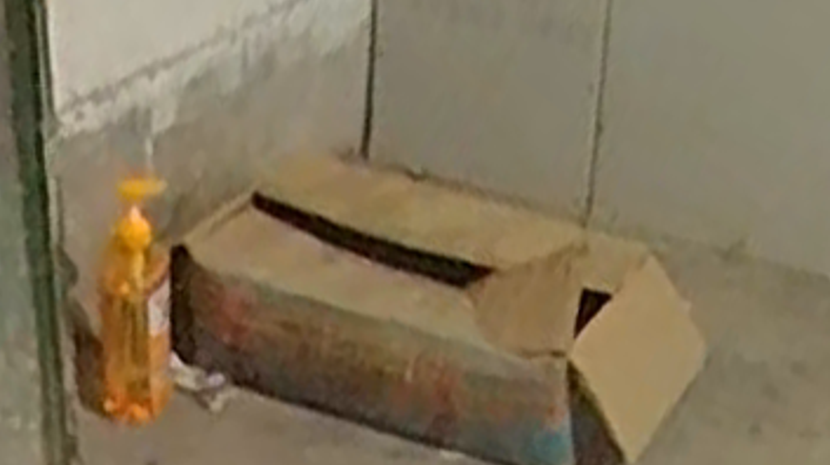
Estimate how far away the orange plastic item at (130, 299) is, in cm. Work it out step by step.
Endpoints: (132, 175), (136, 425)
Actual size ≈ 27.3 cm
Size in the image = √((136 - 132)² + (425 - 175)²) = 250 px
Focal length ≈ 1600 px
Depth = focal length · actual size / size in the image = 1600 · 27.3 / 250 = 174.7 cm
